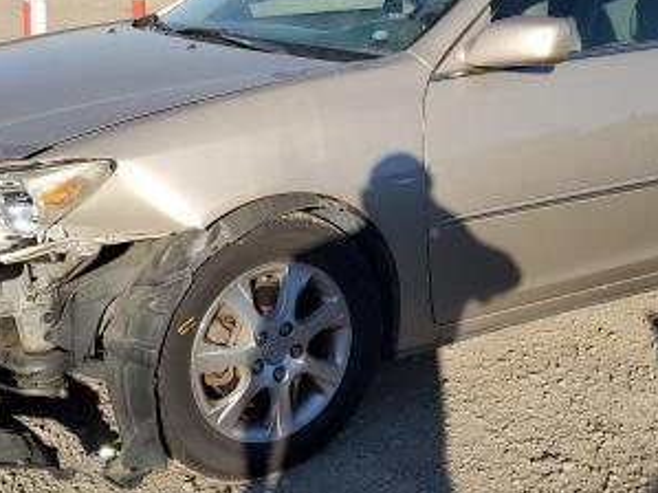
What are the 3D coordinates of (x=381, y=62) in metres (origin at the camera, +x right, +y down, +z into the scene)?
(0.16, -0.54, 3.28)

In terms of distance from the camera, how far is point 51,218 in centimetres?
285

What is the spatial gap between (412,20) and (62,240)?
52.3 inches

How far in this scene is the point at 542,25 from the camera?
3.23m

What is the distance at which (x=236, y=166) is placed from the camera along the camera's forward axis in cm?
298

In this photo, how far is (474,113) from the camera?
10.8 ft

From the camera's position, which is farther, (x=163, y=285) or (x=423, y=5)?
(x=423, y=5)

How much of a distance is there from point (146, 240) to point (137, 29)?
142 centimetres

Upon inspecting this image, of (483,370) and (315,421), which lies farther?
(483,370)

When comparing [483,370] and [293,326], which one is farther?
[483,370]

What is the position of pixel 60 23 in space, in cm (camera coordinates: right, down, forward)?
(-330, -276, 1393)

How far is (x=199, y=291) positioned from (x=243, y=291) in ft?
0.48

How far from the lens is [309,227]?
3097mm

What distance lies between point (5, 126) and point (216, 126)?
0.57m

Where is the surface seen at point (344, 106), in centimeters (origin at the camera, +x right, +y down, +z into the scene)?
(4, -39, 315)

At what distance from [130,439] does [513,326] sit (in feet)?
4.91

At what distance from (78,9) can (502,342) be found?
1246 cm

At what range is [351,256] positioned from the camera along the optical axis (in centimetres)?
317

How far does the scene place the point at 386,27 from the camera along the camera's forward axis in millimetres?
3547

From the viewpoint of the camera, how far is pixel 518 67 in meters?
3.32

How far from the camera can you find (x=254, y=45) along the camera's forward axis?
366cm
